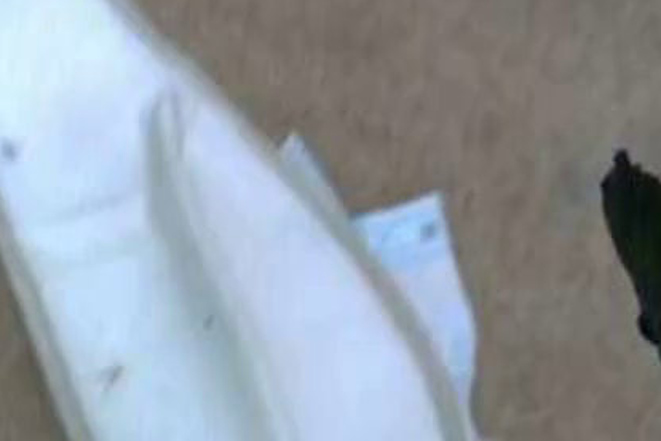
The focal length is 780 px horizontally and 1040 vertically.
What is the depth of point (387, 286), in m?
0.28
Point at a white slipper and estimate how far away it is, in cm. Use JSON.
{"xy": [179, 294], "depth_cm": 27.2}
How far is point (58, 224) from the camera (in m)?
0.28
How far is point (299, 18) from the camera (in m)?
0.35
